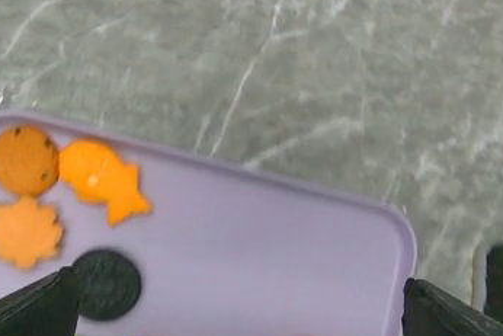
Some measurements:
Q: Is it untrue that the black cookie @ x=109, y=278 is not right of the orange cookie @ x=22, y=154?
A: Yes
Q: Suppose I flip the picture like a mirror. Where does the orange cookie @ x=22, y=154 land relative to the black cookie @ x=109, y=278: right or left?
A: Right
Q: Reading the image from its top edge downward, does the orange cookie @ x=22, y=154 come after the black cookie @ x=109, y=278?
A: No
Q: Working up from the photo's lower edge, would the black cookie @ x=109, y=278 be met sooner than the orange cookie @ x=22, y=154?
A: Yes
